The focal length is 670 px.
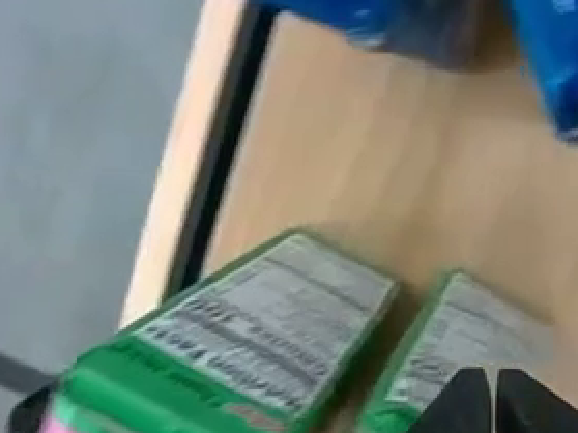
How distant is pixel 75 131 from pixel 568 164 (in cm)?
116.3

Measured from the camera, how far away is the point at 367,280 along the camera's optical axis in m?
0.20

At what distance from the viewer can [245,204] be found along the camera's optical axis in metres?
0.23

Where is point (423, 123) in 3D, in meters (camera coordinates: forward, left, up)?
(0.209, -0.042, 0.029)

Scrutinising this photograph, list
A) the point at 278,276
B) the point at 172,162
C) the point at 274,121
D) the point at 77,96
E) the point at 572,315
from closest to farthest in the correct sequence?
the point at 278,276
the point at 572,315
the point at 274,121
the point at 172,162
the point at 77,96

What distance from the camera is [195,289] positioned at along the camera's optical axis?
159 mm

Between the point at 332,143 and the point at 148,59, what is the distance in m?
1.03

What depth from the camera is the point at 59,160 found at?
1.29m

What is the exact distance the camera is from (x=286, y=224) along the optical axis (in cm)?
23.0

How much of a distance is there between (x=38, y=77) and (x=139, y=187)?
0.25 meters

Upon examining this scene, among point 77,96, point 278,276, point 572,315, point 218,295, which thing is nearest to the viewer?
point 218,295

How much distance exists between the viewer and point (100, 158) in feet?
4.13

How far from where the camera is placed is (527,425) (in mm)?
76

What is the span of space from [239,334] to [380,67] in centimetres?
10.5

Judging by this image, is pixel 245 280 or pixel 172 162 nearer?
pixel 245 280

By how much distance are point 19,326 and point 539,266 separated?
1.34 meters

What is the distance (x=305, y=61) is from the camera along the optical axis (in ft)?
0.72

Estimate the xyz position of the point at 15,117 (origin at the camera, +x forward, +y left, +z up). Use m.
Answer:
(1.298, 0.460, 0.167)

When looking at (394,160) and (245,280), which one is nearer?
(245,280)

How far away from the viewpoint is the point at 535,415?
79mm

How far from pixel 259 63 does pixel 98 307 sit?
115.7cm

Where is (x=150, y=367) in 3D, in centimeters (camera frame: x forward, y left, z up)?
(12.4, 2.4, -2.7)

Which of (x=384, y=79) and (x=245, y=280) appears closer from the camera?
(x=245, y=280)
